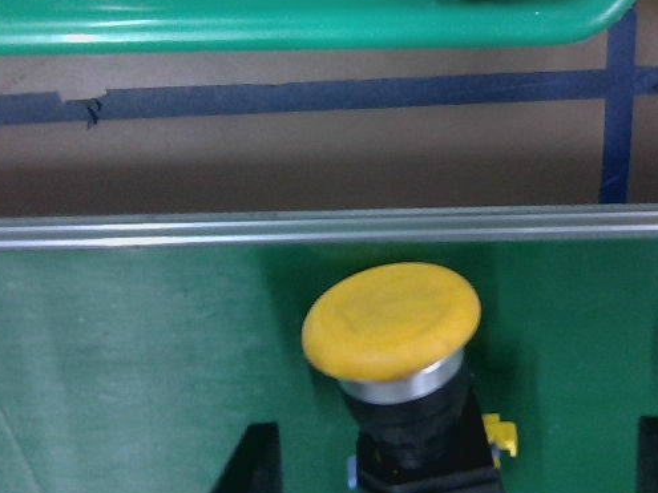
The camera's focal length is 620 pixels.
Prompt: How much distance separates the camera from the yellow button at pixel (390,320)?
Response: 14.0 centimetres.

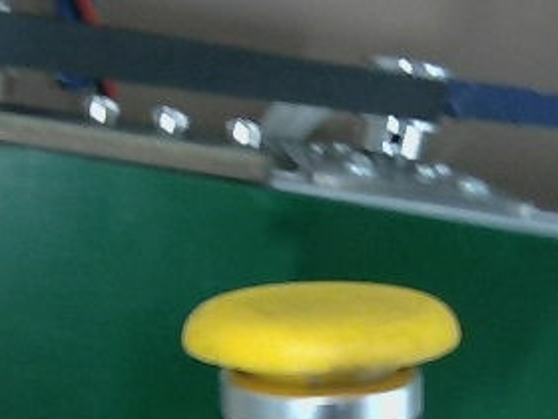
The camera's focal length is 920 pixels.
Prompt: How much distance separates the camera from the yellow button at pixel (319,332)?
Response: 13.8 centimetres.

